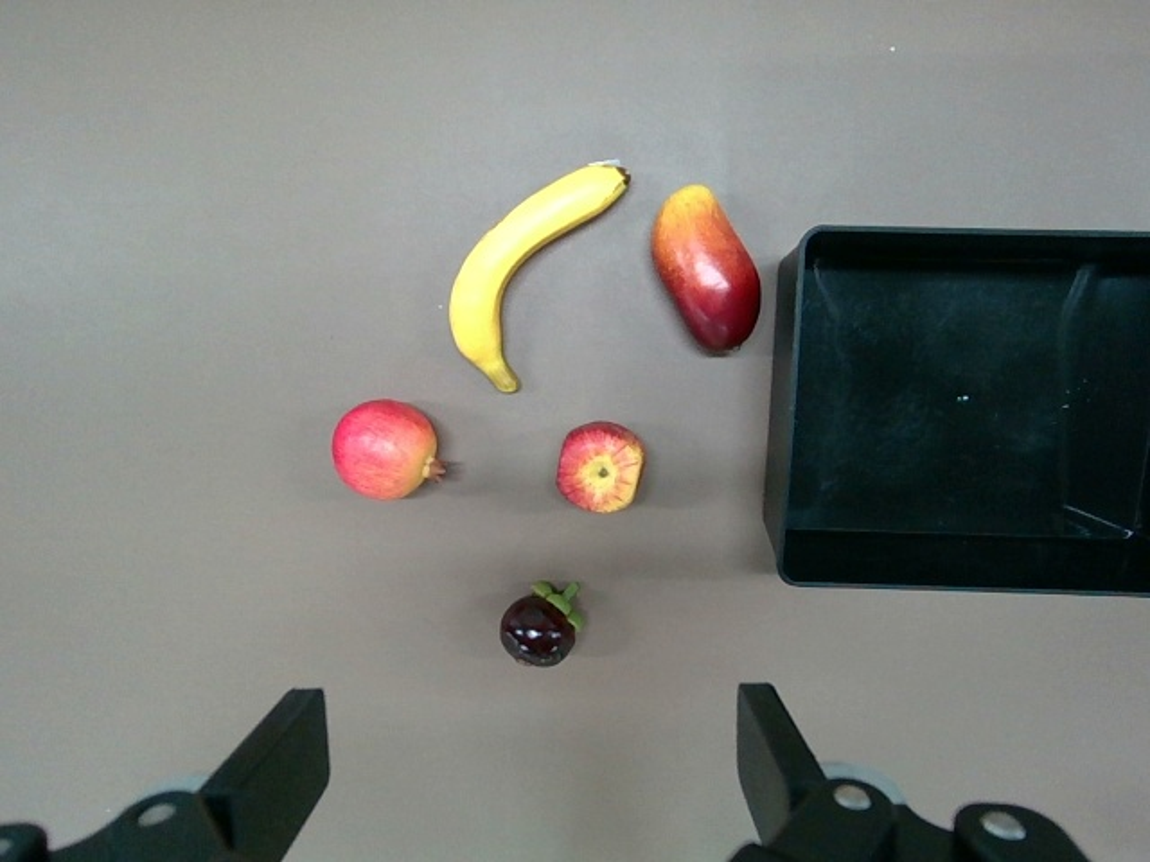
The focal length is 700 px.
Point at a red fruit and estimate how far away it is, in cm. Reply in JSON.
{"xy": [385, 440], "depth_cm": 50.8}
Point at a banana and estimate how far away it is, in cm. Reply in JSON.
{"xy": [588, 189], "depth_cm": 50.5}
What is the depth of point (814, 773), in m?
0.12
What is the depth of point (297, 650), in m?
0.61
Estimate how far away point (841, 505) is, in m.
0.57
